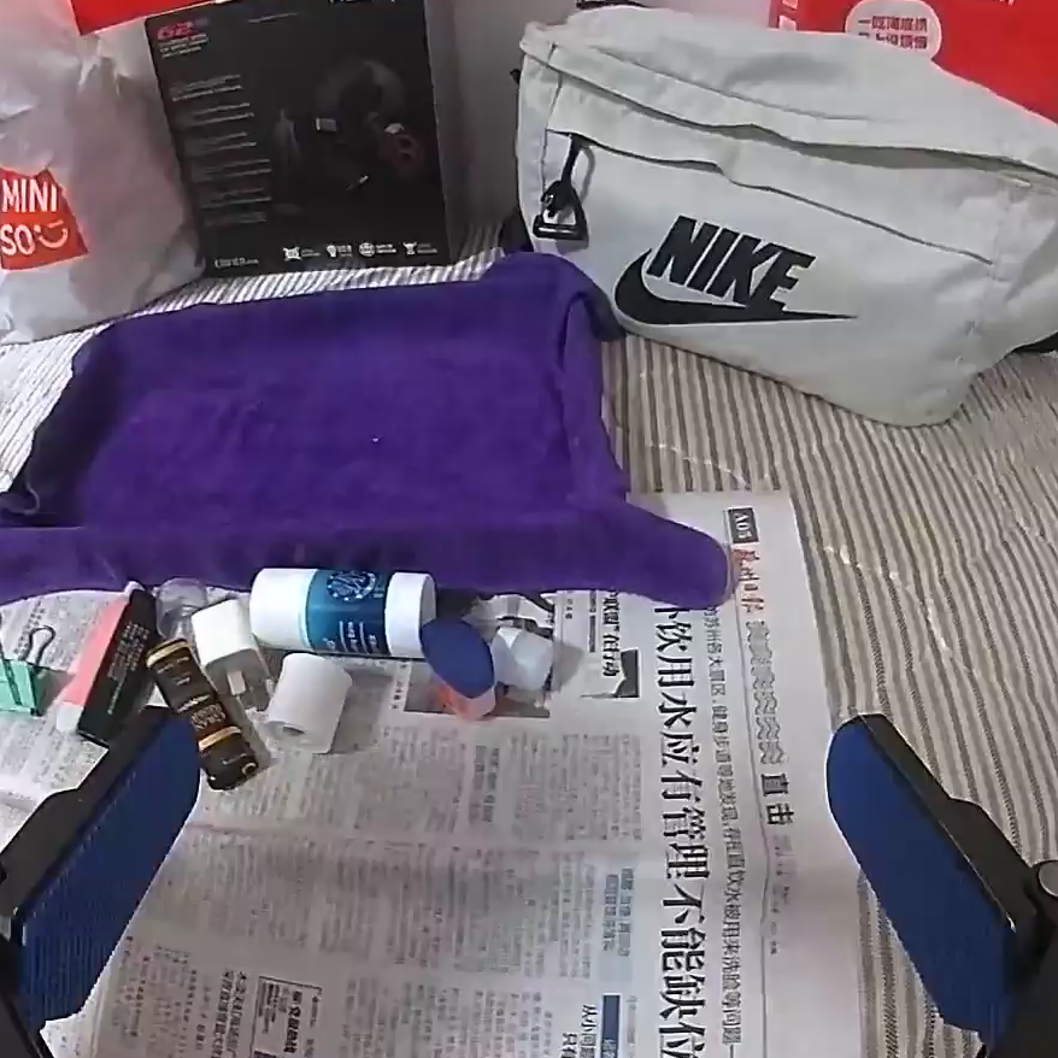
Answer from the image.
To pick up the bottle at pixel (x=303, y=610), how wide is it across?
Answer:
0.035 meters
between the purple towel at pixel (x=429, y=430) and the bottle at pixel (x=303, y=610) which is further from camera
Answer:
The purple towel
